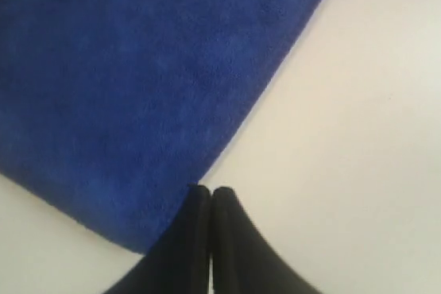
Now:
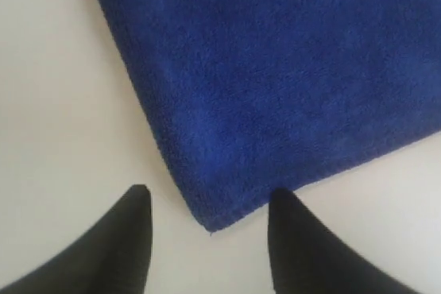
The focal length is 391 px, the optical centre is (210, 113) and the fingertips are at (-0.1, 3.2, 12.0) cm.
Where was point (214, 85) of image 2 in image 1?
[92, 159]
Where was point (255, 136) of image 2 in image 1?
[146, 170]
